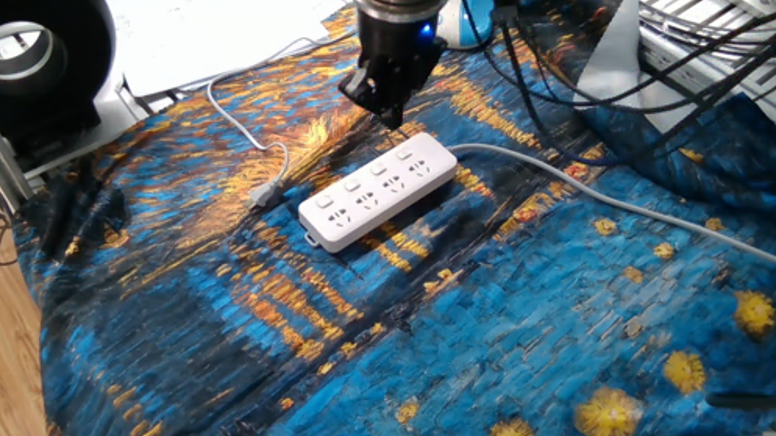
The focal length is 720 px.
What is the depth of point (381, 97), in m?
0.718
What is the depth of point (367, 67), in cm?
66.1
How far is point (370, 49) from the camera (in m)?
0.648
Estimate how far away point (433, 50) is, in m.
0.714
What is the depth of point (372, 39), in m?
0.639
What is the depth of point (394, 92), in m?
0.705
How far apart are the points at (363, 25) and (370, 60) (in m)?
0.033
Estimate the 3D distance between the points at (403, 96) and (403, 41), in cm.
10.4
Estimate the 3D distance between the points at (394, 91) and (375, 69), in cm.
4.2
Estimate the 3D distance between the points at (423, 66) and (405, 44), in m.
0.093
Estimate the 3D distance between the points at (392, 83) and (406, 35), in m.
0.073
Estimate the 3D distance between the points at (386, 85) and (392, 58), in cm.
3.9
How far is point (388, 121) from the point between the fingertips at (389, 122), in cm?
1.7
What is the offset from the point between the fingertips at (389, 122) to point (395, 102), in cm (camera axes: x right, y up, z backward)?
0.7, 1.5, 4.3
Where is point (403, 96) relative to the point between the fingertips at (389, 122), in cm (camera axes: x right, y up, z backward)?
1.5, 2.1, 4.0
